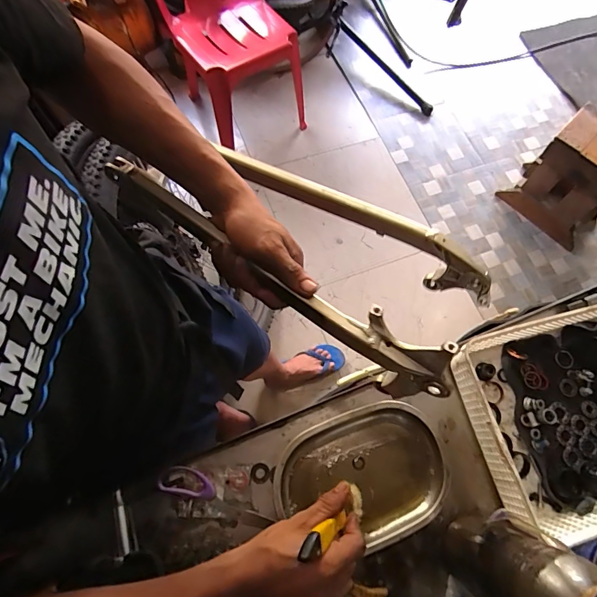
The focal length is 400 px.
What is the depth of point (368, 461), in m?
0.50
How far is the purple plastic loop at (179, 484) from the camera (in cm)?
49.5
